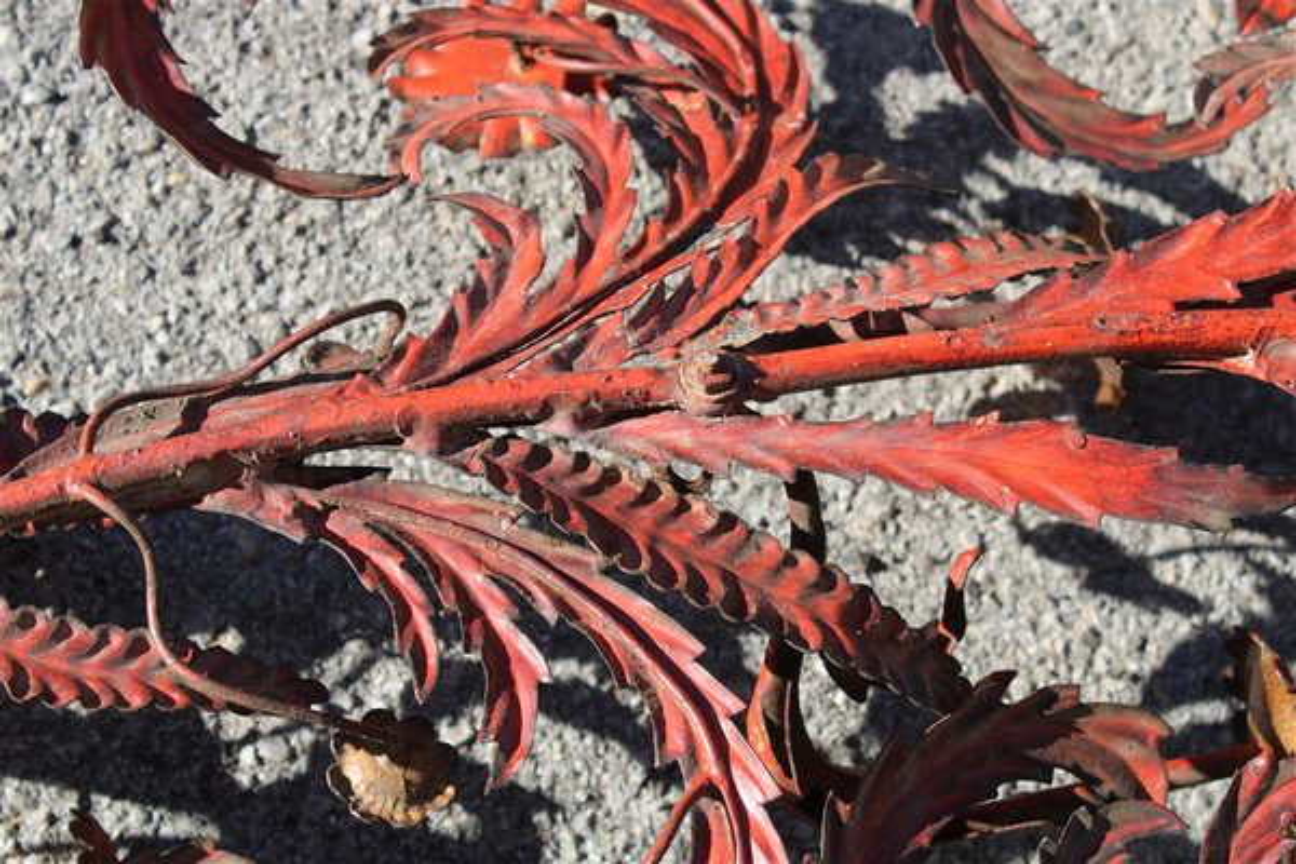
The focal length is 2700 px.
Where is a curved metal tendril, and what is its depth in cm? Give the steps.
Pixel: (253, 366)
Edge pixels: (81, 435), (405, 309)
Size in the image = √((405 - 81)² + (435 - 309)²) = 348 px
Real size ≈ 7.8 cm
Distance from the camera = focal length · real size / size in the image = 2700 · 7.8 / 348 = 60.5 cm
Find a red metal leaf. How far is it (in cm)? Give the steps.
Pixel: (722, 564)
Edge pixels: (476, 448), (964, 685)
Size in the image = √((964 - 476)² + (685 - 448)²) = 543 px
Real size ≈ 11.9 cm
Distance from the camera = focal length · real size / size in the image = 2700 · 11.9 / 543 = 59.2 cm
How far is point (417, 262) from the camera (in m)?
0.71
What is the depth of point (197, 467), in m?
0.60
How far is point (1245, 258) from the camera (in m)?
0.59
